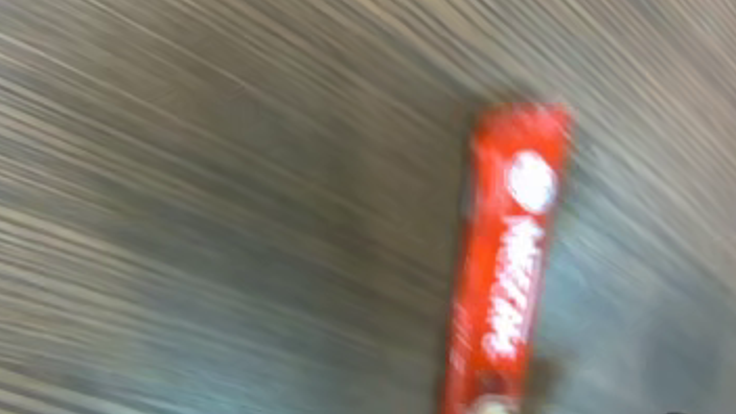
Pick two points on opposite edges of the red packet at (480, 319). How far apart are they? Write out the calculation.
True size ≈ 2.5 cm
Edges: (452, 316), (529, 326)
Apparent size = √((529 − 452)² + (326 − 316)²) = 78 px
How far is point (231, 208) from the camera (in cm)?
17.3
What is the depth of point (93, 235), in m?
0.159
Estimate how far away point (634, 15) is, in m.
0.214
